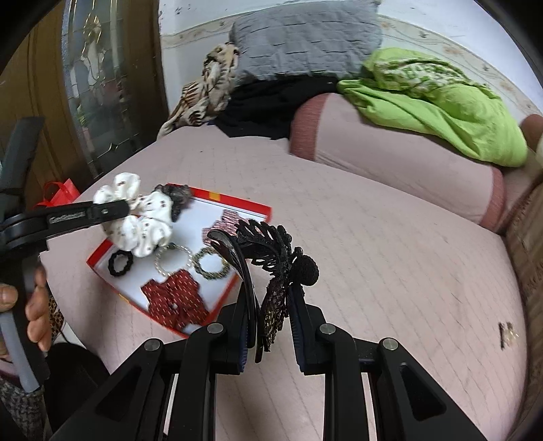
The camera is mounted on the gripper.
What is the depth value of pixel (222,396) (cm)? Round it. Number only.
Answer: 19
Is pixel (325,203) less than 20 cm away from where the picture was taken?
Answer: nope
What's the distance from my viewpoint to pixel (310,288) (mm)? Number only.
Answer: 300
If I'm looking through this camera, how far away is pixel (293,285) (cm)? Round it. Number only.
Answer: 12
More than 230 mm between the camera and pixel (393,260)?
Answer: yep
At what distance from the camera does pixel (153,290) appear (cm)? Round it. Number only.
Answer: 24
